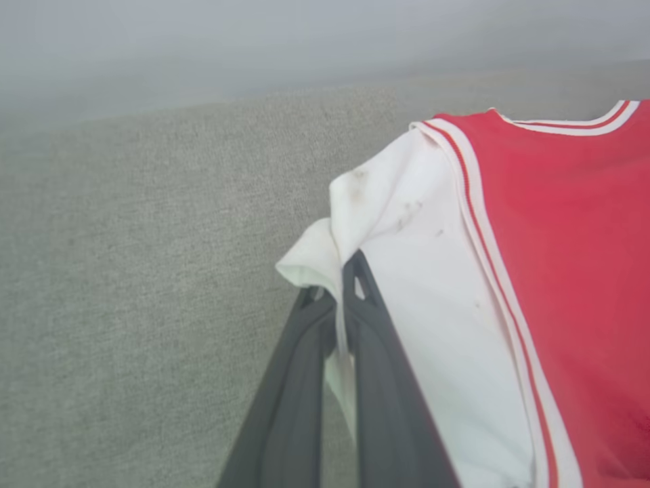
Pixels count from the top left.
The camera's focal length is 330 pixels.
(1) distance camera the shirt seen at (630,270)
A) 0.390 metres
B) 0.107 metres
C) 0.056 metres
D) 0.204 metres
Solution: D
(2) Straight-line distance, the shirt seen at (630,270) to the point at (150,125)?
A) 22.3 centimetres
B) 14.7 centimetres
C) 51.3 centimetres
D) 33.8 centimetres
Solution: D
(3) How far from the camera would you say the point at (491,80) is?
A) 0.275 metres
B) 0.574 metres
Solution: A
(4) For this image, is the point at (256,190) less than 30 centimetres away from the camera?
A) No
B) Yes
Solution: B
